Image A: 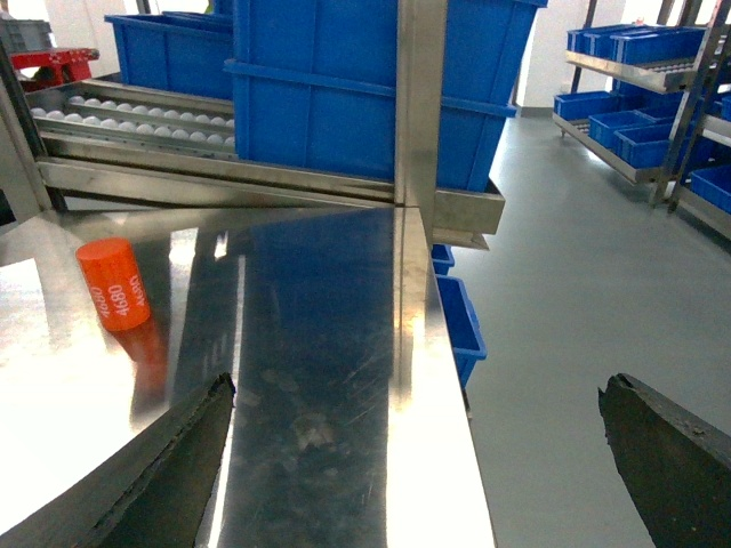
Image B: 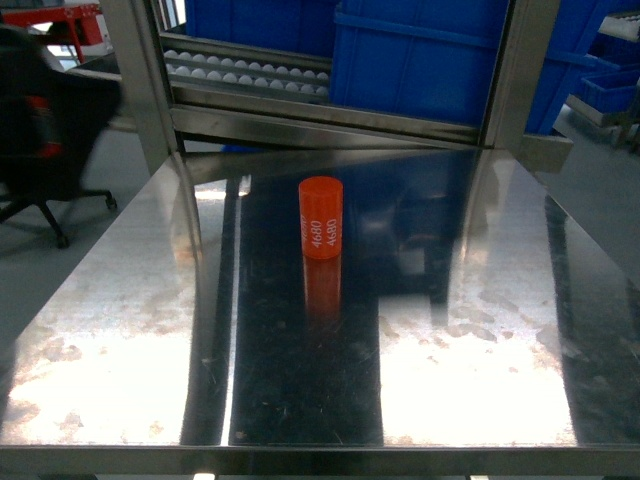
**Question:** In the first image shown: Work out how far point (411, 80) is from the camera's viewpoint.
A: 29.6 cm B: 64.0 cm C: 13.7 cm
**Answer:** B

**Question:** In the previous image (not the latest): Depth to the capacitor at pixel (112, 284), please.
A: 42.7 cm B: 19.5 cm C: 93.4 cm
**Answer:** A

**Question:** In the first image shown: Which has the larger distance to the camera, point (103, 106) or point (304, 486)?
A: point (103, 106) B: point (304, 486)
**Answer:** A

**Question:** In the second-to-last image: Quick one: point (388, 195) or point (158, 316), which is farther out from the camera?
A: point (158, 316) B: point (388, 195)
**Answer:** B

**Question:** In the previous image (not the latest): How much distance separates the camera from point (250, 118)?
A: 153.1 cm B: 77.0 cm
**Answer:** B

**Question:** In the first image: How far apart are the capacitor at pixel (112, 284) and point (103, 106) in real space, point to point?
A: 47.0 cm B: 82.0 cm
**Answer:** B

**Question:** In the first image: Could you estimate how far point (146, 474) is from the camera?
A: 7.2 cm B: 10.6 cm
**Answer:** A

